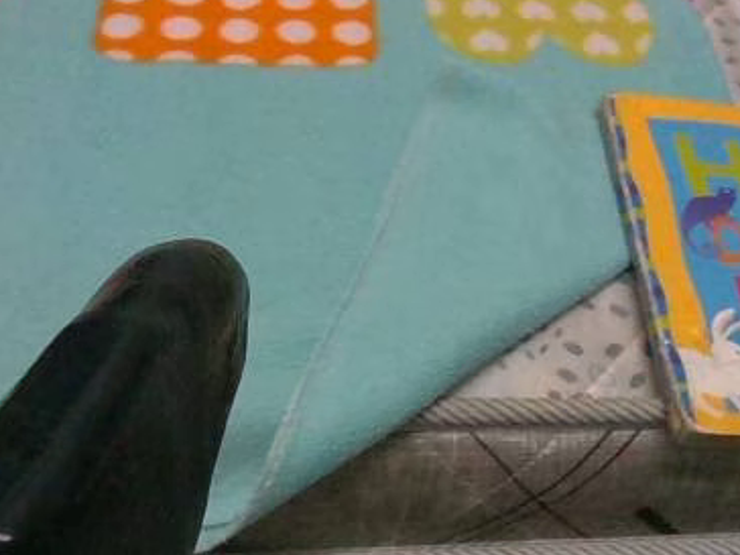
Identify the one closer to the camera: pixel (529, 238) or pixel (19, 17). -> Pixel (529, 238) is nearer.
Identify the one closer to the camera: pixel (23, 436) or pixel (541, 220). -> Pixel (23, 436) is nearer.
I'd like the distance from the camera to pixel (352, 523). [inches] -> Its depth is about 12.2 inches.
